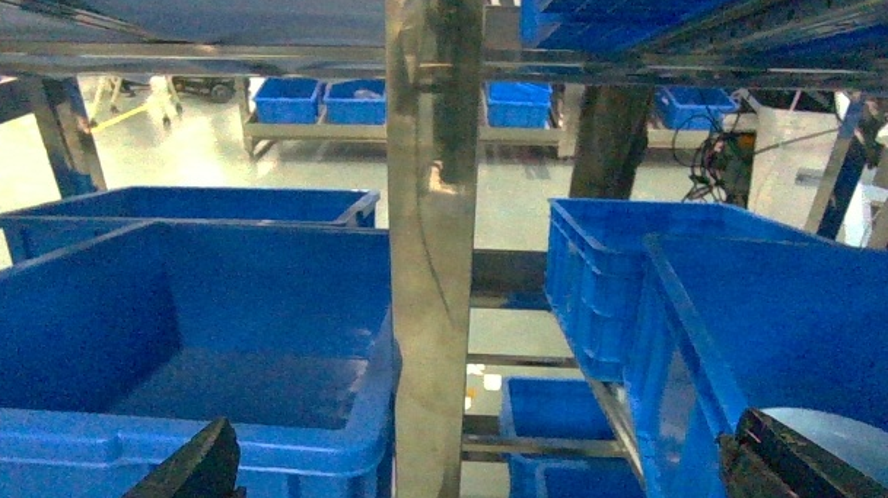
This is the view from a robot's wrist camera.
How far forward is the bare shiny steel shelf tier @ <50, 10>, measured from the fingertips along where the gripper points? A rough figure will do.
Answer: 297 millimeters
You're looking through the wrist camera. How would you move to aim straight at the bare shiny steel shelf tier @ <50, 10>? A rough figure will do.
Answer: left 224 millimeters, up 45 millimeters
